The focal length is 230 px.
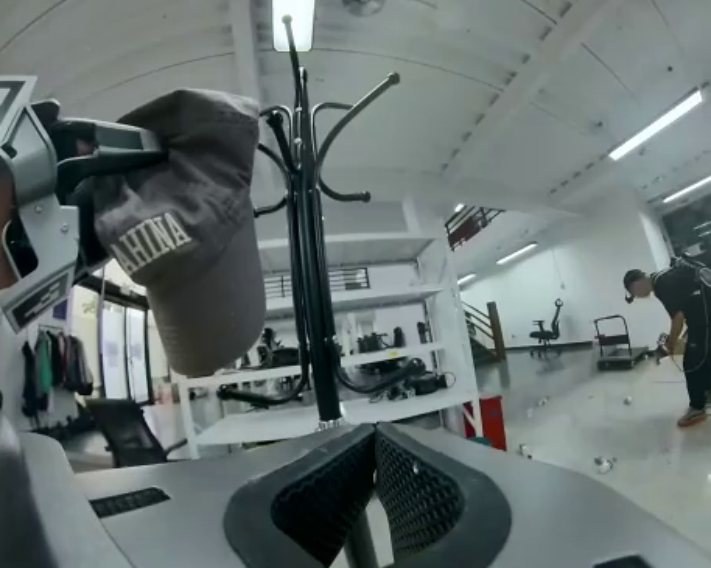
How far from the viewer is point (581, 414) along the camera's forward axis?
1.425 m

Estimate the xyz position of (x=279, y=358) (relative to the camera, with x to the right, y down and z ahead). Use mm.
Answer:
(-544, 516, 1564)

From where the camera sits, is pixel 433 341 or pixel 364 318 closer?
pixel 433 341

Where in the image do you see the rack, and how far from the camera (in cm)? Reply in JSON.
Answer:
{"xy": [310, 227], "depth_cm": 33.3}

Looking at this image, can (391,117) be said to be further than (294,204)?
Yes

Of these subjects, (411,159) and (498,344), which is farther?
(498,344)

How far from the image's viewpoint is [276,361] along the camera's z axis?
1.561m

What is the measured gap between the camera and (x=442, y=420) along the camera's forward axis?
1831mm

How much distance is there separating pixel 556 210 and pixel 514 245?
4.816 feet

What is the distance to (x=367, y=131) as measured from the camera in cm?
186.4

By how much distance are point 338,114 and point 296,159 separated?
1727 millimetres

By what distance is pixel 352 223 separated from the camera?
2521 millimetres

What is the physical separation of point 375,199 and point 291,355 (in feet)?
5.428

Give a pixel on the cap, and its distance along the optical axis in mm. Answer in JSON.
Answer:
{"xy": [185, 227], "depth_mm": 142}

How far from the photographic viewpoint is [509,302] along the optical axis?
14.399ft

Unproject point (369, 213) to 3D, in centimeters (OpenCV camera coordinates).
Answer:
(14.9, -77.7, 257.1)

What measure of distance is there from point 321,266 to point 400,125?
2059mm

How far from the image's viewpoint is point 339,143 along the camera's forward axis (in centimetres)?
196.5

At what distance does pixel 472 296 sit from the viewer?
5197 millimetres
